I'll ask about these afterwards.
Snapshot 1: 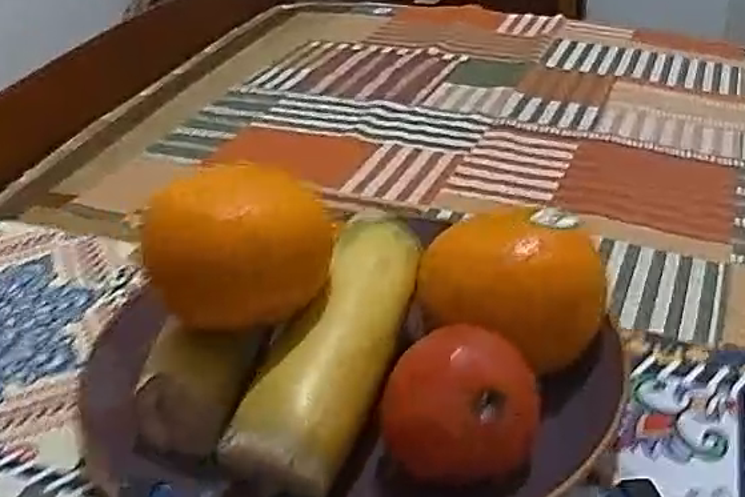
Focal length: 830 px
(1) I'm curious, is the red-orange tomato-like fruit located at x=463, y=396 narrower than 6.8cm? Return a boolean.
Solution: True
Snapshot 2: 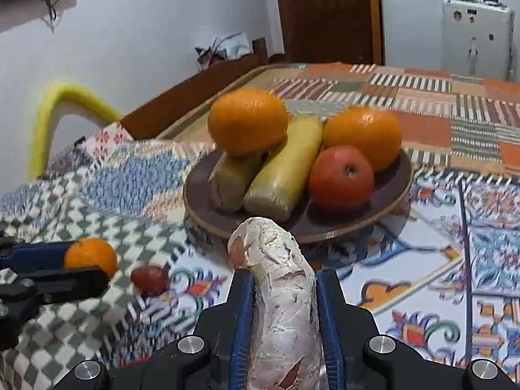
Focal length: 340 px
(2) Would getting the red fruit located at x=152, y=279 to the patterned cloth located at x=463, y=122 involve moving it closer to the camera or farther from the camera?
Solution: Farther.
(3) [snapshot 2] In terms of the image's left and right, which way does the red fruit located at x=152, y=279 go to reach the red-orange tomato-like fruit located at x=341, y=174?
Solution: Right.
